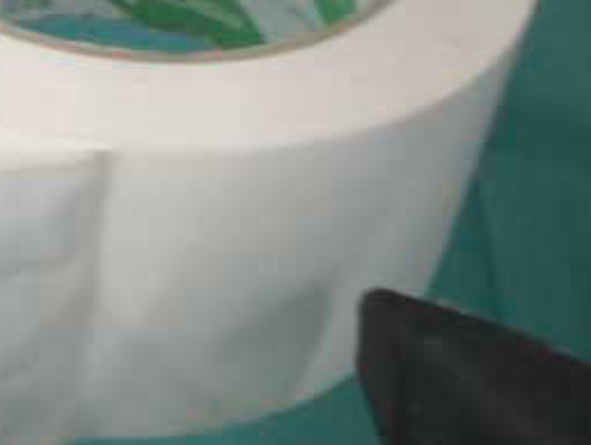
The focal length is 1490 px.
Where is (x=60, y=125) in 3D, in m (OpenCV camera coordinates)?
(-0.022, -0.009, 0.138)

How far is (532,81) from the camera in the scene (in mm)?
452

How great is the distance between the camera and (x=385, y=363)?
14.6 cm

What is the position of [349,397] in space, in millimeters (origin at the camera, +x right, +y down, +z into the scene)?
(13, 42, 362)

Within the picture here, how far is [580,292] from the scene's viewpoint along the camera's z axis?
0.400 m

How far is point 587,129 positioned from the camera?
443 mm

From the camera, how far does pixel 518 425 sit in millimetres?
110

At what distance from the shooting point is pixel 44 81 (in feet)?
0.463

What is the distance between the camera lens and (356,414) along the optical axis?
359 millimetres

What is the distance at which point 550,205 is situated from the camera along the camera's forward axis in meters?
0.419

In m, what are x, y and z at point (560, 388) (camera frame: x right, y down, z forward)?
(0.020, 0.013, 0.117)

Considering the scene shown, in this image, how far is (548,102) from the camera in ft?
1.466
